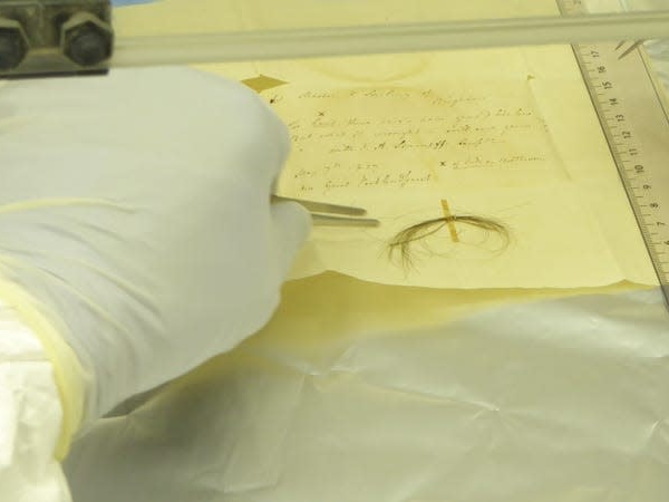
So how far away from us is the point at (133,290) in this picture? Around 23.0 inches.
Say how far the white latex glove at (131,218) is from the metal tweezers at (331,213). Looks like 4.4 inches.
Which is closer to the camera if you compare the aged paper document at (459,167) and the point at (46,383)? The point at (46,383) is closer to the camera.
What is the depth value of the metal tweezers? Around 26.6 inches.
